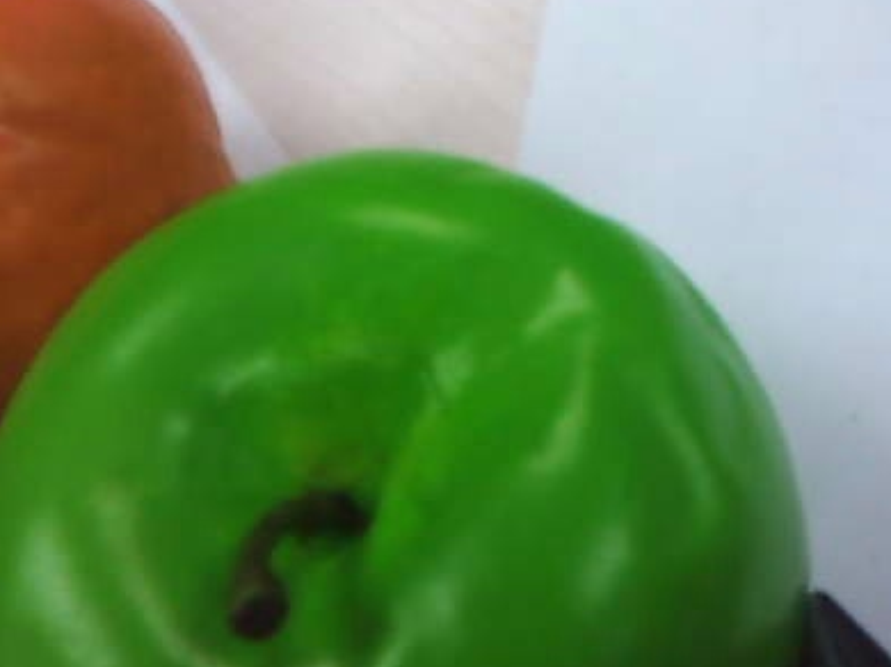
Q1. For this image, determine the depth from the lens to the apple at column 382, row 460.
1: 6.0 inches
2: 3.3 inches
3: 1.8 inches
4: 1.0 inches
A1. 2

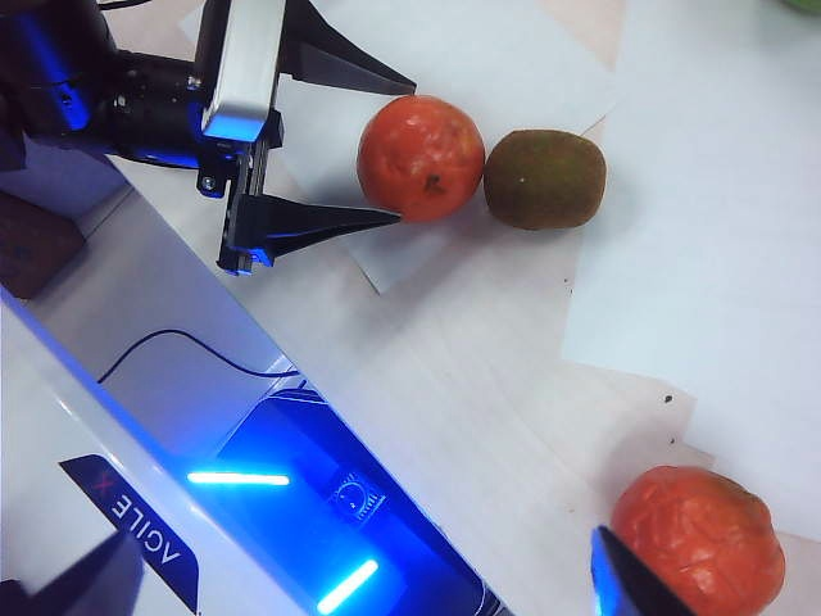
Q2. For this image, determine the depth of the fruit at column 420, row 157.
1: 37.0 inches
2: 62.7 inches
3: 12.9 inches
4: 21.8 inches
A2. 3

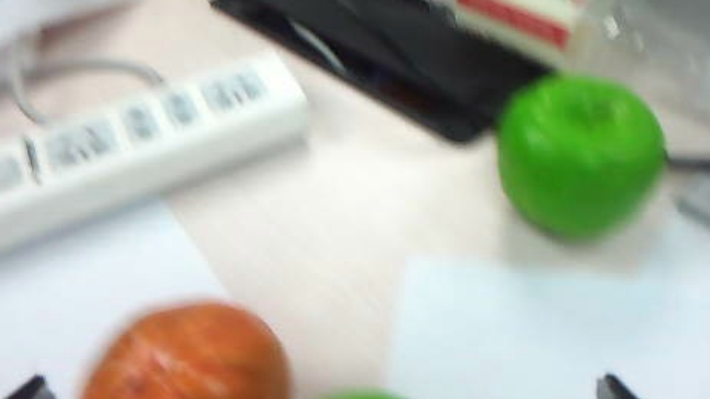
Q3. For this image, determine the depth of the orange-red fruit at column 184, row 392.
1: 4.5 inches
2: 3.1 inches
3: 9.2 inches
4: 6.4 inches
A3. 3

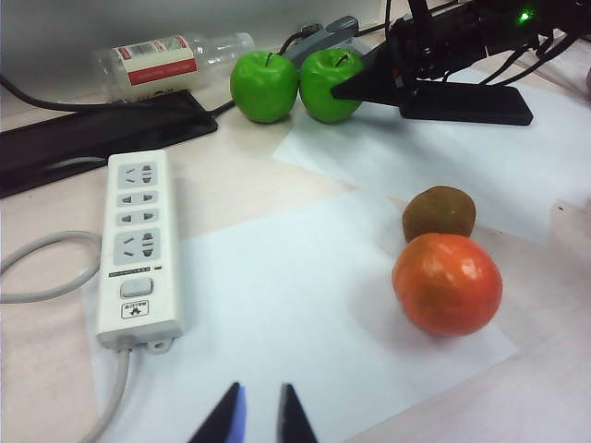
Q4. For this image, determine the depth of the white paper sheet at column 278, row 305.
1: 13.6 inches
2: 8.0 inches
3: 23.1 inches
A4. 1

